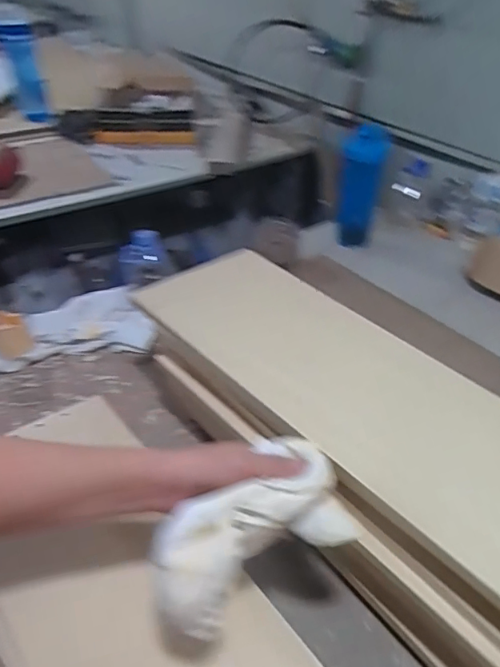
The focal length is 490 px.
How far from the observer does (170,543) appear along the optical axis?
344 millimetres

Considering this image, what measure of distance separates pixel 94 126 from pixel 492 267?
4.629ft

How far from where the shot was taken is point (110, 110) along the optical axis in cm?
178.4

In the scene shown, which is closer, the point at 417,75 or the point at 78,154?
the point at 417,75

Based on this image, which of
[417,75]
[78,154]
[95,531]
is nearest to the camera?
[95,531]

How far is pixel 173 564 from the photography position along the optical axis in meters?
0.328

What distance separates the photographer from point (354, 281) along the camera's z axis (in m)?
1.042

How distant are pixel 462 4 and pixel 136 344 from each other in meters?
1.135

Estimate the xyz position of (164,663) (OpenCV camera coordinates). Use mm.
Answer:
(-84, 324, 430)

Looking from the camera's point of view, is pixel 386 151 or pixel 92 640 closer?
pixel 92 640

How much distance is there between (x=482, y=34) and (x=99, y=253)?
1326 millimetres

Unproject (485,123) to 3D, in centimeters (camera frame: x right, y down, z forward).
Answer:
(66.9, -57.3, 149.7)

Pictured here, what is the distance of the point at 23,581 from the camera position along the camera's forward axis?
1.417 ft

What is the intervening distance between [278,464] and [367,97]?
155.7 cm

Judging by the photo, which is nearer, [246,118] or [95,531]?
[95,531]

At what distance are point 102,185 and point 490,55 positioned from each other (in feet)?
3.484

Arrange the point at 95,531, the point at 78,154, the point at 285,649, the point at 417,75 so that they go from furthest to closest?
the point at 78,154 → the point at 417,75 → the point at 95,531 → the point at 285,649

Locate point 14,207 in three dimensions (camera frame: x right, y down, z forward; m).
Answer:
(-0.612, -0.309, 1.359)

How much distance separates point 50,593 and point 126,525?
9.3 centimetres

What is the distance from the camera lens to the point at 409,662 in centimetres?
43.3

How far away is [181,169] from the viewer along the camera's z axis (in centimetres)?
161.6

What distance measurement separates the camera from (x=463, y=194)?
1.261m

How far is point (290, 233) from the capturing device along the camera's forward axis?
1.097 metres
